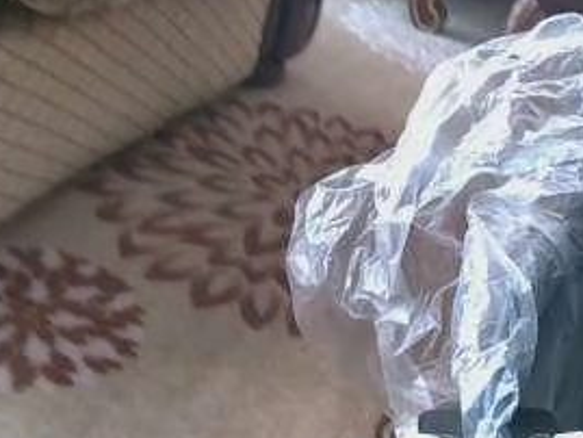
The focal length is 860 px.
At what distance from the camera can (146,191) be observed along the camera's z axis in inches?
44.21

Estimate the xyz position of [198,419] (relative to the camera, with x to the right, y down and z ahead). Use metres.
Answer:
(-0.084, 0.187, 0.817)

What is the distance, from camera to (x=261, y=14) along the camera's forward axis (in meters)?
1.30

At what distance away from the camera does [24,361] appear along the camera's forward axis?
0.84 metres

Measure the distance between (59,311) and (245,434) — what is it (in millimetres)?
236

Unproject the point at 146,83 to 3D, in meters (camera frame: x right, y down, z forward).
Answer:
(-0.170, -0.163, 1.075)

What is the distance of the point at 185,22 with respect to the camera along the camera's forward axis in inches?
43.28

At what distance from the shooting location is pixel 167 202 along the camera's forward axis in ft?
3.64

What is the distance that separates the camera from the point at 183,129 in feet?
4.19

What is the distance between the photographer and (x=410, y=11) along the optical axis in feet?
6.45

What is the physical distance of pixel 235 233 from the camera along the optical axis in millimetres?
1085

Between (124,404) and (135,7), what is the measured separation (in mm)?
432

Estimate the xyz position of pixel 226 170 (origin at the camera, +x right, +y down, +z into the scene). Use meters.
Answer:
(-0.085, -0.066, 1.208)

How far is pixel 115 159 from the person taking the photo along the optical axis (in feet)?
3.83

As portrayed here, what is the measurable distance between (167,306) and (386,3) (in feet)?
4.25

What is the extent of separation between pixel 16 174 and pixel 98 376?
0.23 metres
